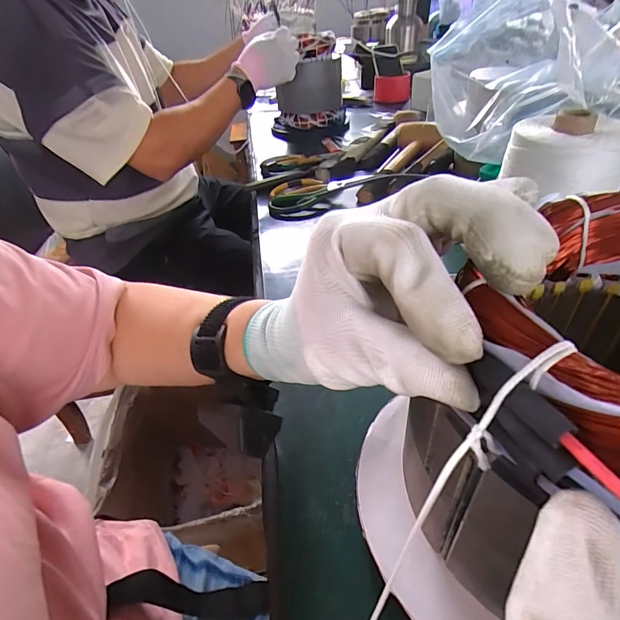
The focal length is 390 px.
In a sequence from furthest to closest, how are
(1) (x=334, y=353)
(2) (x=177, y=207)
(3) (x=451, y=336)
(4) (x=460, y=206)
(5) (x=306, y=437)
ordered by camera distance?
1. (2) (x=177, y=207)
2. (5) (x=306, y=437)
3. (1) (x=334, y=353)
4. (4) (x=460, y=206)
5. (3) (x=451, y=336)

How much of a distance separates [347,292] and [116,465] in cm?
66.6

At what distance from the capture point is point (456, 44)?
1.589 ft

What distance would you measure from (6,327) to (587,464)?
0.292 meters

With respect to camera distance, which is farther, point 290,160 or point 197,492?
point 197,492

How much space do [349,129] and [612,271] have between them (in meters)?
0.845

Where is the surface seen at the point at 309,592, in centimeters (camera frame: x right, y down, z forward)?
(0.0, 17.3, 23.5)

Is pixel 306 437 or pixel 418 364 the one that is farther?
pixel 306 437

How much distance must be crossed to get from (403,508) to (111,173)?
2.309 feet

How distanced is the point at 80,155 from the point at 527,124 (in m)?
0.683

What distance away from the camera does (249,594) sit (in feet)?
1.251

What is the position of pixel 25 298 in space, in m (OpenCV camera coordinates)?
(-0.185, -0.007, 0.251)

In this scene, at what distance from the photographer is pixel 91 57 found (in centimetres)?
61.7

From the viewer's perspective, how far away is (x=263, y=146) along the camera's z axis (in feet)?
3.915

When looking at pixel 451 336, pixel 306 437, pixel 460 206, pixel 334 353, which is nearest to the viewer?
pixel 451 336

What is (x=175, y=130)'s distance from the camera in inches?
25.70

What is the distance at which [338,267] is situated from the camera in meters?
0.165

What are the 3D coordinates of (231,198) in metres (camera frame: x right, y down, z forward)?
(-0.231, -0.327, 1.127)

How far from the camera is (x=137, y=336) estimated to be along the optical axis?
0.997 feet

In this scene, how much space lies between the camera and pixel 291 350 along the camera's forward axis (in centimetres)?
19.6

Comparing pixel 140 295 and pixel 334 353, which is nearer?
pixel 334 353

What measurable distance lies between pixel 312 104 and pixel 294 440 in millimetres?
894

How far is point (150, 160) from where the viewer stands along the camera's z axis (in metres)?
0.657
